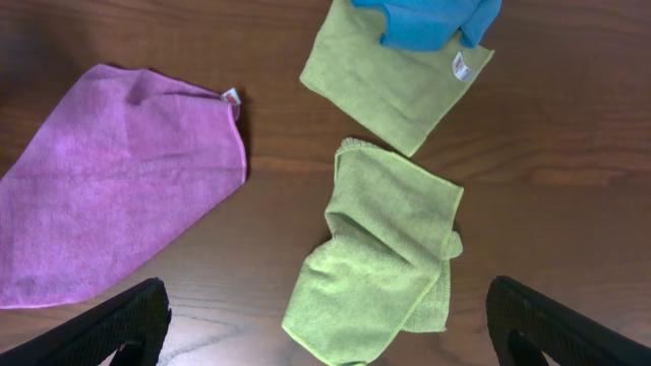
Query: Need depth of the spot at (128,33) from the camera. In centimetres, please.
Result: 42.6 centimetres
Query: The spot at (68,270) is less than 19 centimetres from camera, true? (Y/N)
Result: N
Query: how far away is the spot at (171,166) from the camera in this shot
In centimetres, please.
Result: 39.3 centimetres
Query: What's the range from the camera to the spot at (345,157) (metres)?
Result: 0.387 metres
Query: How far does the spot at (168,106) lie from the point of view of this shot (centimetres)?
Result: 39.7 centimetres
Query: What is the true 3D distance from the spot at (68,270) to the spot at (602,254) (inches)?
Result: 24.9 inches
